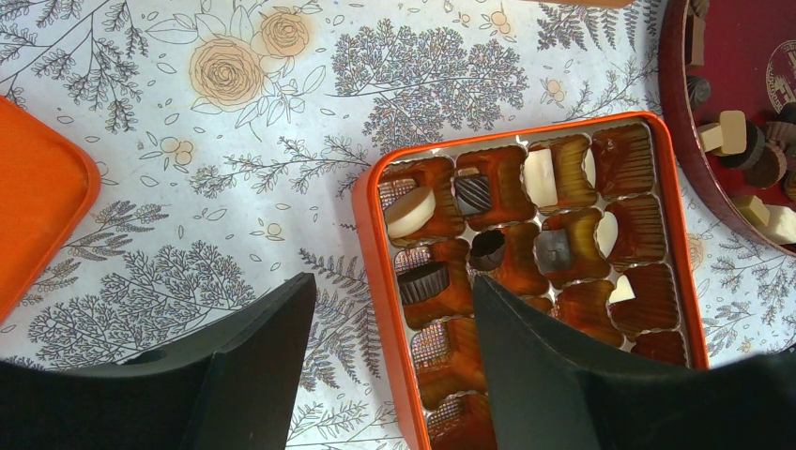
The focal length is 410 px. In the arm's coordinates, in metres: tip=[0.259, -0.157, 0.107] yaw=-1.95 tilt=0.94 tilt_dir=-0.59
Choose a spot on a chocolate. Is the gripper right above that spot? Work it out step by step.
Chocolate: pixel (423, 281)
Where the gripper would land: (352, 266)
Offset right in the picture: about 0.037 m
Offset up in the picture: about -0.008 m
Picture right, in the arm's axes = (cos(yaw), sin(yaw)) = (cos(-1.95), sin(-1.95)) = (-0.370, -0.929)
Picture up, in the arm's axes = (-sin(yaw), cos(yaw)) = (0.929, -0.370)
Move = offset right * picture right + offset up * picture up = 0.037 * (-0.370, -0.929) + (-0.008) * (0.929, -0.370) = (-0.021, -0.031) m
New position = tip + move = (0.259, -0.157) + (-0.021, -0.031) = (0.238, -0.188) m
Length of the move = sqrt((-0.021)^2 + (-0.031)^2) = 0.037 m
Lined up (within 0.02 m)? 0.037 >= 0.02, so no
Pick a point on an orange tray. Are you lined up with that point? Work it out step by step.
Orange tray: pixel (650, 325)
Where the gripper would land: (352, 266)
Offset right in the picture: about 0.182 m
Offset up in the picture: about -0.037 m
Picture right, in the arm's axes = (cos(yaw), sin(yaw)) = (cos(-1.95), sin(-1.95)) = (-0.370, -0.929)
Picture up, in the arm's axes = (-sin(yaw), cos(yaw)) = (0.929, -0.370)
Move = offset right * picture right + offset up * picture up = 0.182 * (-0.370, -0.929) + (-0.037) * (0.929, -0.370) = (-0.102, -0.155) m
New position = tip + move = (0.259, -0.157) + (-0.102, -0.155) = (0.157, -0.312) m
Length of the move = sqrt((-0.102)^2 + (-0.155)^2) = 0.186 m
Lined up (within 0.02 m)? 0.186 >= 0.02, so no
